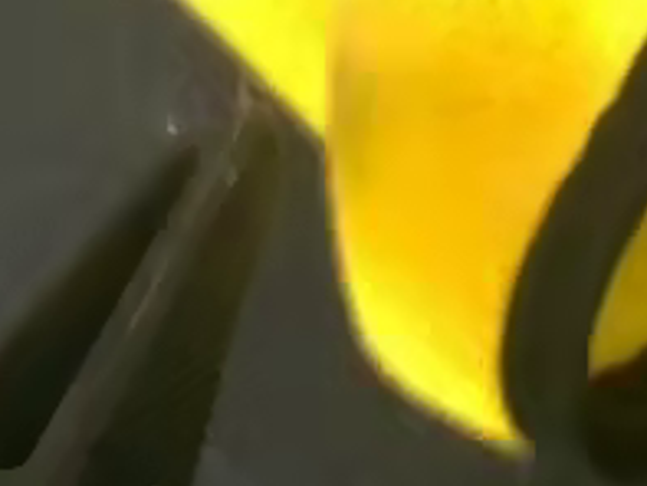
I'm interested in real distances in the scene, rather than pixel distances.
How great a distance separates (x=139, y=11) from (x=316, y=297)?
0.074m

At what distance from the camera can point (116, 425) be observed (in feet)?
0.281

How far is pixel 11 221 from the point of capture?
0.270 metres

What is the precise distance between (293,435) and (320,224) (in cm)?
4.4

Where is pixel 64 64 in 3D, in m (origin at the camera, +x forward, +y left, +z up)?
(0.255, 0.056, 0.040)

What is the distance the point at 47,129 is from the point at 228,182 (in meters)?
0.163

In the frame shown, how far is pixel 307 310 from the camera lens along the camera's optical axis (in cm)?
22.2

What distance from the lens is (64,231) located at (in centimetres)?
26.0

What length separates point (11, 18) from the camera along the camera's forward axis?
26.4cm

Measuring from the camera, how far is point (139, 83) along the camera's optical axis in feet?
0.796

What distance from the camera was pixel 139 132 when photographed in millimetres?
244

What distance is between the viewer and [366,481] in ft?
0.712

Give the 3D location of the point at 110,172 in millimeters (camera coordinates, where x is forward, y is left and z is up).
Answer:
(250, 45, 16)

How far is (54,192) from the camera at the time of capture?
10.27 inches

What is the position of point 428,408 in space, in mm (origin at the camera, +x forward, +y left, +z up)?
(207, -21, -32)
